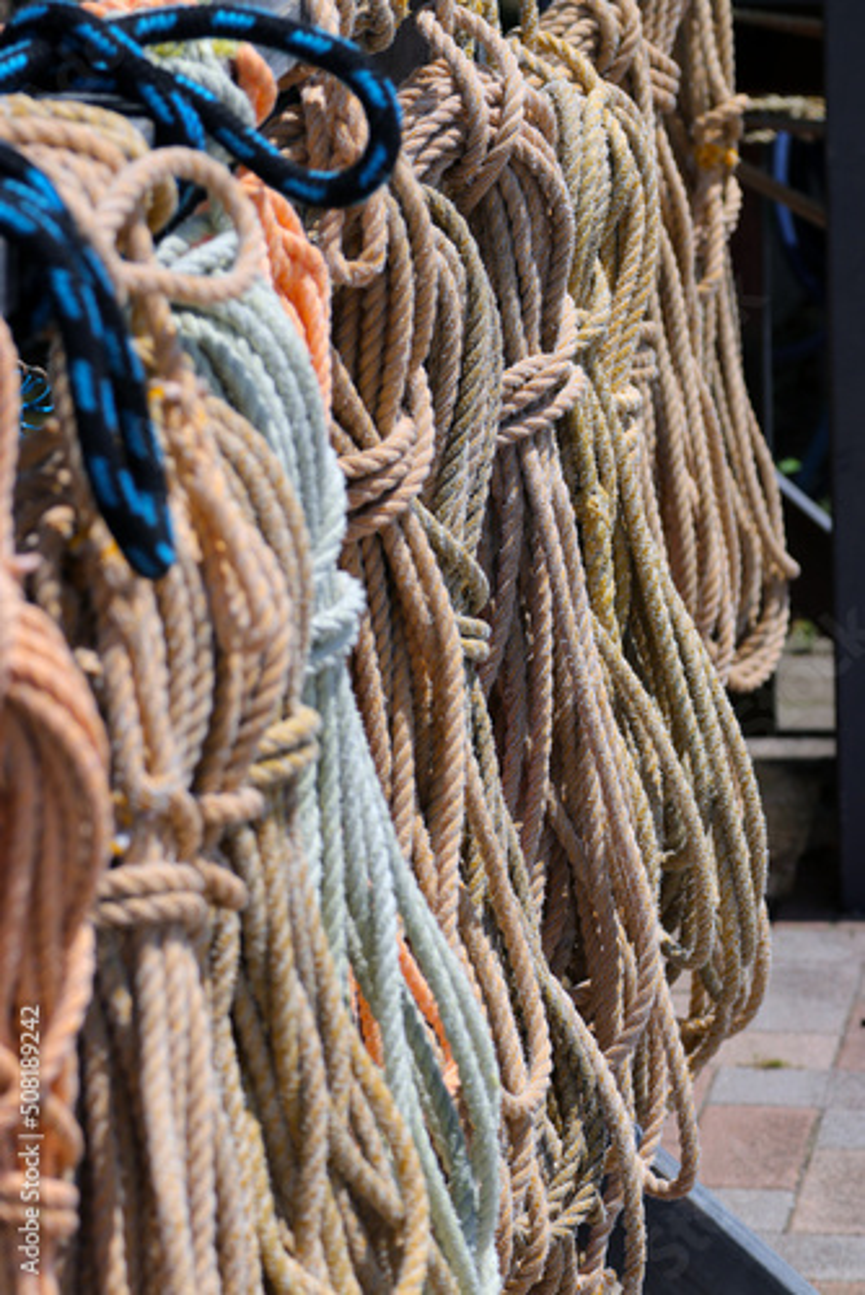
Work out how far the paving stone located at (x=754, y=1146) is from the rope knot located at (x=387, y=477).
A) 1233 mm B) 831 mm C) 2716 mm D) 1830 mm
D) 1830 mm
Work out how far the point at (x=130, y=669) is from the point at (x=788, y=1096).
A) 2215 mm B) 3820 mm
A) 2215 mm
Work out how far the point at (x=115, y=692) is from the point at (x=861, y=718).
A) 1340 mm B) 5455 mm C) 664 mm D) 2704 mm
D) 2704 mm
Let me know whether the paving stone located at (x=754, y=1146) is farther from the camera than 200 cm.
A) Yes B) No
A) Yes
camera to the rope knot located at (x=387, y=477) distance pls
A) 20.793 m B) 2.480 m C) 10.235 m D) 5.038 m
B) 2.480 m
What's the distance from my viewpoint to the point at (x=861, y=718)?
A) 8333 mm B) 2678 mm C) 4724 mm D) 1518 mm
C) 4724 mm
